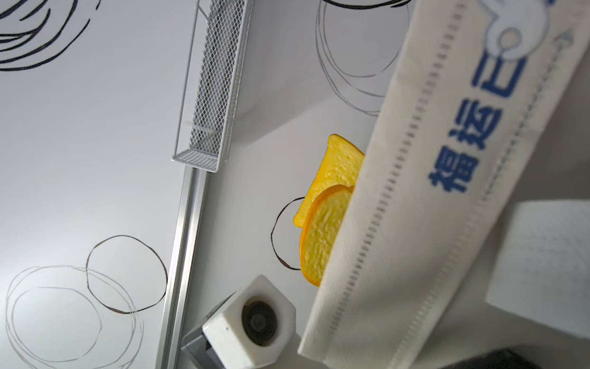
<question>For the surface at <193, 117> and the surface at <455, 212>, which is farther from the camera?</question>
<answer>The surface at <193, 117>.</answer>
<question>Estimate the camera's range to the printed seal strip seen at <428, 184>. [inches]</question>
<answer>Around 3 inches.</answer>
<question>the depth at the surface at <12, 203>? [inches]</question>
<answer>Around 19 inches.</answer>
<question>What's the depth to the surface at <443, 146>? [inches]</question>
<answer>Around 3 inches.</answer>
<question>The surface at <138, 297> closer than the surface at <220, 359>? Answer yes or no.</question>
<answer>No.</answer>
